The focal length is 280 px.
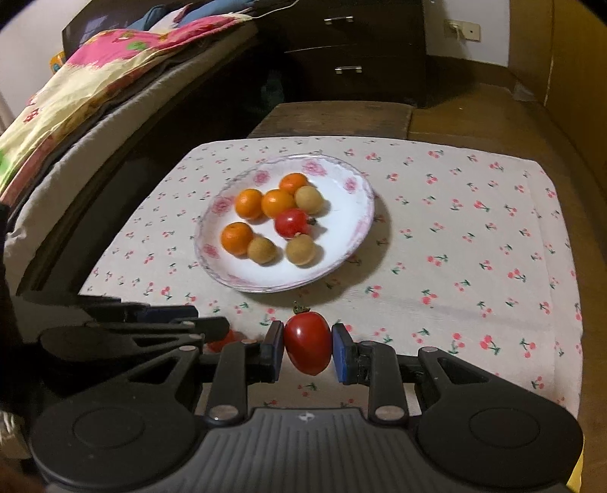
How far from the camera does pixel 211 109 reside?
0.64 m

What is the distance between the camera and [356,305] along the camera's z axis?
0.24 metres

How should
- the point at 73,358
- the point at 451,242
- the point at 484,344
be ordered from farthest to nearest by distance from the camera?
the point at 451,242, the point at 484,344, the point at 73,358

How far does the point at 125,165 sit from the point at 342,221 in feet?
1.37

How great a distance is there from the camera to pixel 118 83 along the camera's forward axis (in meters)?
0.37

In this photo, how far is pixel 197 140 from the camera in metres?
0.61

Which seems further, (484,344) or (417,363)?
(484,344)

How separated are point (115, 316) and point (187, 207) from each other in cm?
24.3

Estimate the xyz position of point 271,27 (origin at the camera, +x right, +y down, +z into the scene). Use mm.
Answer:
(-122, -838, 735)

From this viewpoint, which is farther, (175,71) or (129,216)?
(175,71)

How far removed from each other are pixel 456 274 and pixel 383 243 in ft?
0.26

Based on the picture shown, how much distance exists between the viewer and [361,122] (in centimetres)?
42.5

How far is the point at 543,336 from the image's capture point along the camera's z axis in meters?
0.17

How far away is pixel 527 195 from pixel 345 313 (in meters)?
0.26

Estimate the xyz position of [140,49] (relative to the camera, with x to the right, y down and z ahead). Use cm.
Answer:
(-48.2, -62.6, 53.8)

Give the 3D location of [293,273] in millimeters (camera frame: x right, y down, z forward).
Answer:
(-12, 9, 264)

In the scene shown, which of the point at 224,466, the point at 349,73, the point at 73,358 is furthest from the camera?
the point at 349,73

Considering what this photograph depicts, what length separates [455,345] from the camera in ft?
0.65

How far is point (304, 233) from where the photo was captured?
270 mm

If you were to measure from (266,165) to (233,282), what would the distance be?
16.5cm

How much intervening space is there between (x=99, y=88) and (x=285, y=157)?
1.397 feet

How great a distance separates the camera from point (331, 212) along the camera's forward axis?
29.7 cm
